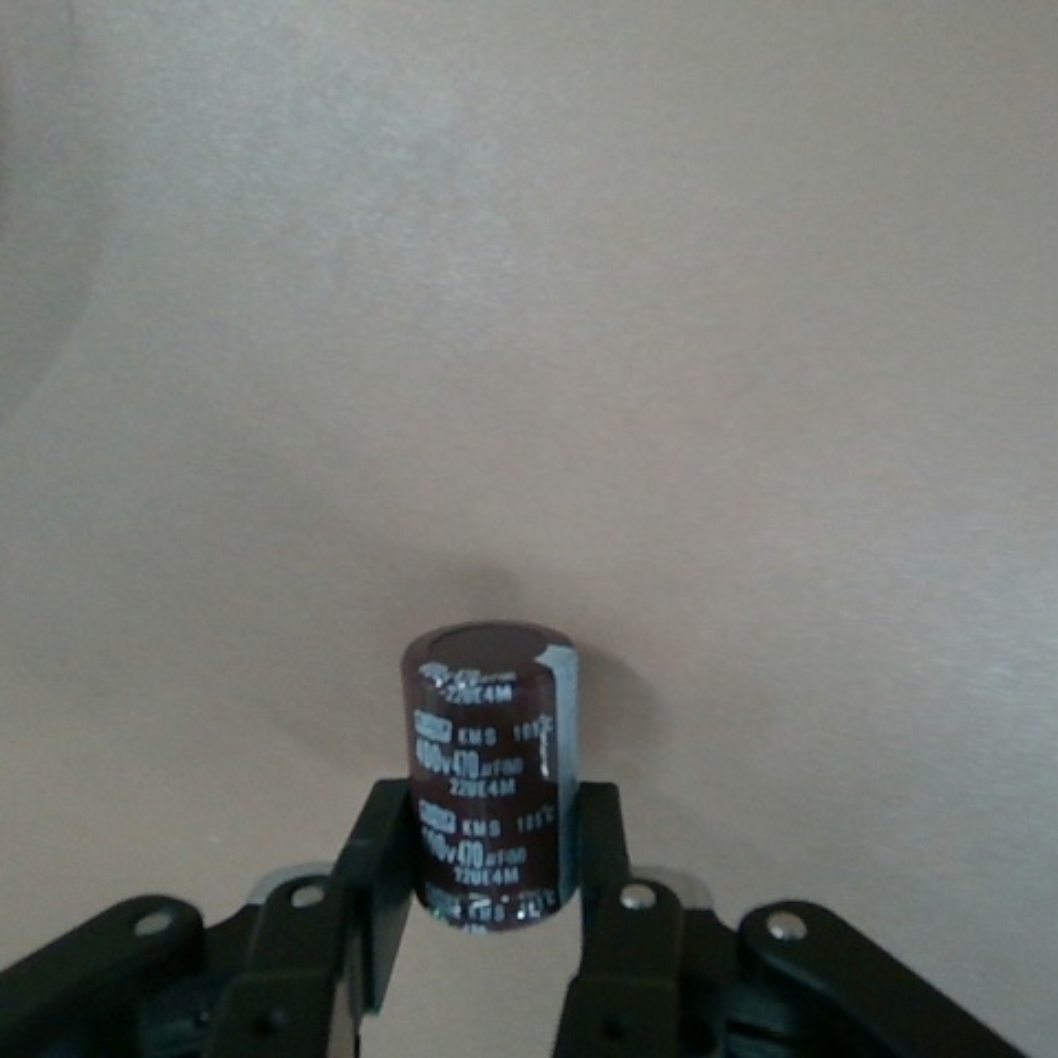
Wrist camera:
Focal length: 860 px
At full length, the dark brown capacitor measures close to 5 centimeters.
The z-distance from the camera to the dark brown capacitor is 14 centimeters.
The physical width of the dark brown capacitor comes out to 3 centimeters.
